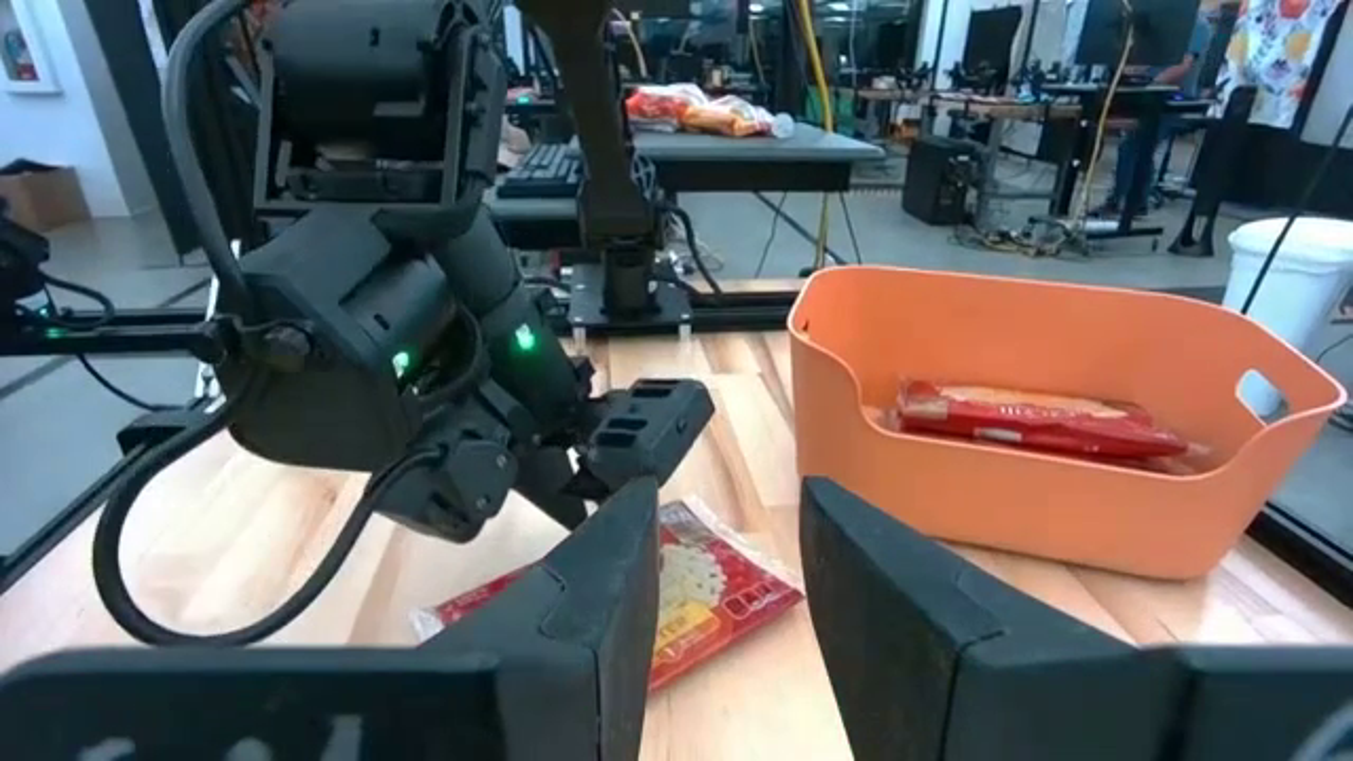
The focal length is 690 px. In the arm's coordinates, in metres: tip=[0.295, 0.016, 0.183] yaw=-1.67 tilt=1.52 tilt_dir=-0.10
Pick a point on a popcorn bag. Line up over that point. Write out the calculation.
Popcorn bag: pixel (726, 588)
Going straight down, the gripper lands: below the picture
Offset right in the picture ≈ 0.020 m
Offset up in the picture ≈ 0.194 m
Picture right, in the arm's axes = (cos(yaw), sin(yaw)) = (cos(-1.67), sin(-1.67)) = (-0.099, -0.995)
Picture up, in the arm's axes = (-sin(yaw), cos(yaw)) = (0.995, -0.099)
Move = offset right × picture right + offset up × picture up = 0.020 × (-0.099, -0.995) + 0.194 × (0.995, -0.099) = (0.191, -0.039) m
Target = tip + move = (0.295, 0.016) + (0.191, -0.039) = (0.486, -0.023) m
Distance to move = √(0.191² + (-0.039)²) = 0.195 m
Lined up already (within 0.02 m)? 0.195 ≥ 0.02, so no
